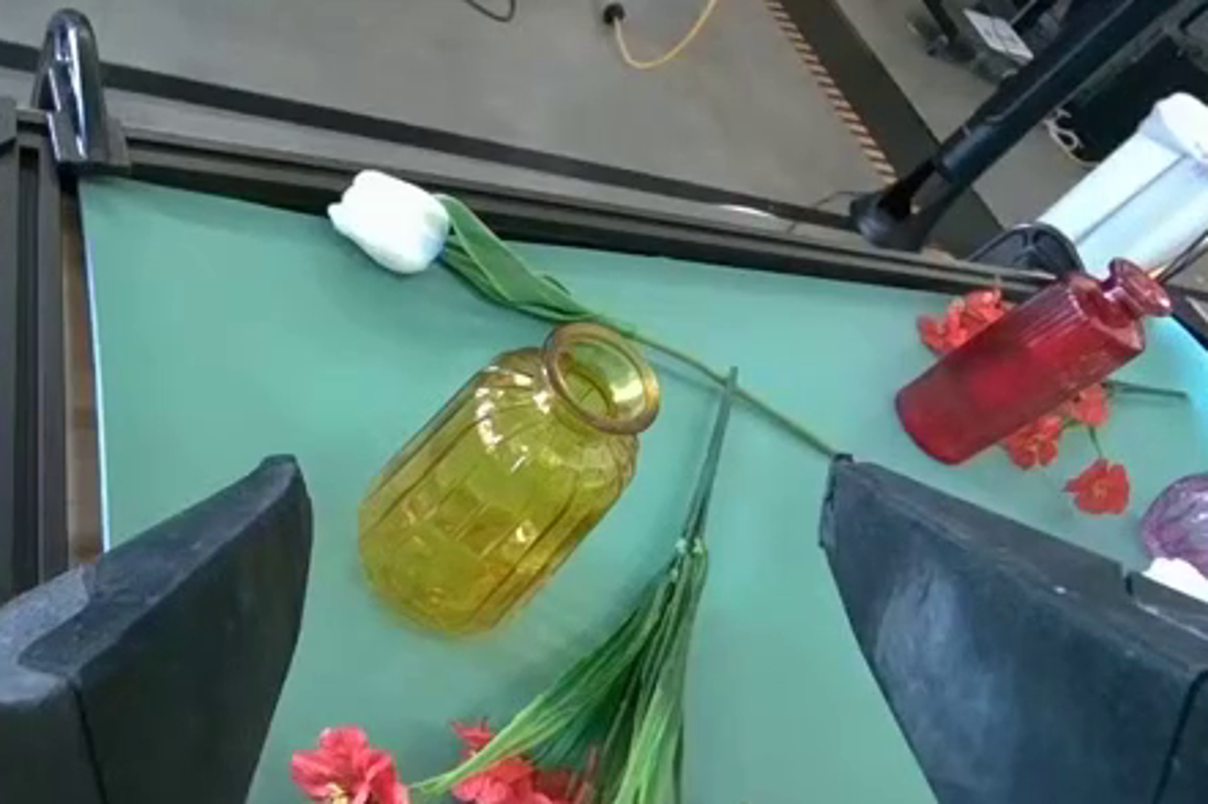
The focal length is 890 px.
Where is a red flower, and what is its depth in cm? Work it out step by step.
Pixel: (345, 772)
Edges: (293, 776), (394, 776)
Size in the image = 394 - 293 = 101 px
Actual size ~ 2.8 cm
Distance from the camera = focal length * actual size / size in the image = 890 * 2.8 / 101 = 24.7 cm
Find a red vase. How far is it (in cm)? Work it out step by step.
Pixel: (1050, 348)
Edges: (1005, 315), (1062, 401)
Size in the image = sqrt((1062 - 1005)**2 + (401 - 315)**2) = 103 px
Actual size ~ 5.2 cm
Distance from the camera = focal length * actual size / size in the image = 890 * 5.2 / 103 = 44.9 cm
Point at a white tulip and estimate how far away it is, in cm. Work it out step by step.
Pixel: (389, 214)
Edges: (350, 183), (436, 255)
Size in the image = sqrt((436 - 350)**2 + (255 - 183)**2) = 112 px
Actual size ~ 4.6 cm
Distance from the camera = focal length * actual size / size in the image = 890 * 4.6 / 112 = 36.6 cm
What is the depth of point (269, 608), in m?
0.090
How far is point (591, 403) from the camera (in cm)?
25.0
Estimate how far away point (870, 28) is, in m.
3.628
